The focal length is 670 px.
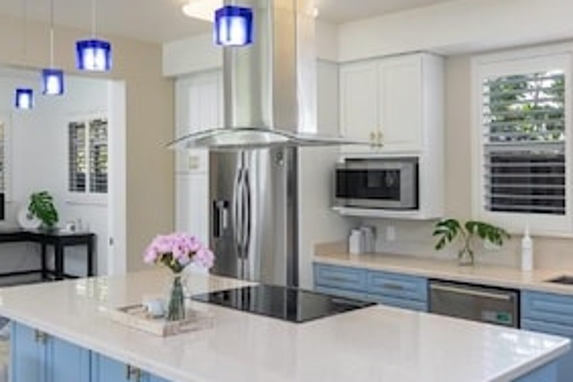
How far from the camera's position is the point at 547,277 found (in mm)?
4131

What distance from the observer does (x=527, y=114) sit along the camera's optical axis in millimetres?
4539

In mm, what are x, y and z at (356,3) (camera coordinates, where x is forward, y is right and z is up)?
(4542, 456, 1217)

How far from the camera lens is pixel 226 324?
269cm

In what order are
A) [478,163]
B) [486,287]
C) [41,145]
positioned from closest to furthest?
1. [486,287]
2. [478,163]
3. [41,145]

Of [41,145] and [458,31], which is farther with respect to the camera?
[41,145]

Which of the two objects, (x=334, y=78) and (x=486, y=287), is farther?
(x=334, y=78)

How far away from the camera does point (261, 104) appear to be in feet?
10.3

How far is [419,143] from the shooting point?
4.71 m

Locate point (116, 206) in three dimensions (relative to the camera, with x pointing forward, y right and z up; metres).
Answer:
(5.63, -1.43, -0.14)

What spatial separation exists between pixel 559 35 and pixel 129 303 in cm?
295

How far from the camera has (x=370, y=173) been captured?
490 centimetres

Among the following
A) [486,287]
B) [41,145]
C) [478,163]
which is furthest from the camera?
[41,145]

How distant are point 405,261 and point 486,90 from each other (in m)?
1.30

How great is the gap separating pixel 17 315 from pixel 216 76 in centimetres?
310

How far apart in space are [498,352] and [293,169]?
2835 mm

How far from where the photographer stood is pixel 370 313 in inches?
113

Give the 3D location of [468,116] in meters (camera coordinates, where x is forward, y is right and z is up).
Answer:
(4.83, 1.28, 0.51)

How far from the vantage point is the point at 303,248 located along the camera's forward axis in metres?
4.95

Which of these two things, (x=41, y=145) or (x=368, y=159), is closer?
(x=368, y=159)

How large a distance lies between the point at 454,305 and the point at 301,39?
194 cm

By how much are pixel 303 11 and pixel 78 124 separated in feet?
21.1

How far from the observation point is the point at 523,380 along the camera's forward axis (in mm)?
2209
